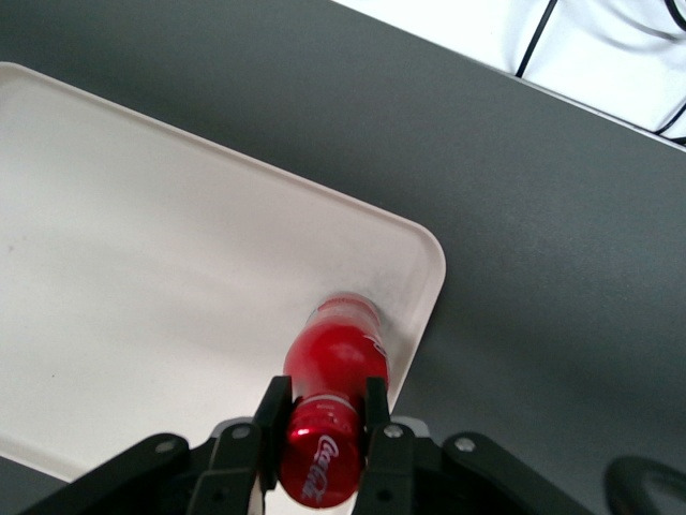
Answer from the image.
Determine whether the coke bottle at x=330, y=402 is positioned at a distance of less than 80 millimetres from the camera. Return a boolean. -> False
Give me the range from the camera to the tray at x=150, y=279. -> Approx. 309 millimetres.
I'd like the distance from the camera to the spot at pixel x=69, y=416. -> Approx. 305 millimetres.
